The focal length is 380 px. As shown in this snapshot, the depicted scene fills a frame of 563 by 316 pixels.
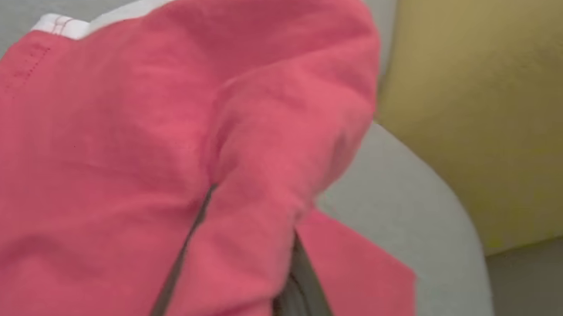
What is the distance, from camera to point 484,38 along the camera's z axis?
455mm

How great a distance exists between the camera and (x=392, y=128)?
0.525m

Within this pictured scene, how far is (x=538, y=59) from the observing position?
40.4cm

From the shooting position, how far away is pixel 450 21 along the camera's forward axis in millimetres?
531

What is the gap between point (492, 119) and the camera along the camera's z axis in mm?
448

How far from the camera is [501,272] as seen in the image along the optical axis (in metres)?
0.604

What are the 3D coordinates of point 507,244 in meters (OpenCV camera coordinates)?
(0.321, 0.125, 0.578)

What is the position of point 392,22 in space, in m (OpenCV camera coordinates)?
(0.182, -0.225, 0.656)

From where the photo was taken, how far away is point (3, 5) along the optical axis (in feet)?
0.693

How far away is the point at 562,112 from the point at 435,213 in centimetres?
16.4

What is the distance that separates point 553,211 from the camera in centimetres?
50.8

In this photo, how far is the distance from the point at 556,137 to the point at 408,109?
0.157 m

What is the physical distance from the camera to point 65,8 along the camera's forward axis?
0.237m

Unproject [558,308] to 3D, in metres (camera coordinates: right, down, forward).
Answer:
(0.362, 0.198, 0.528)

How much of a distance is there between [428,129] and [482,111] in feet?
0.207
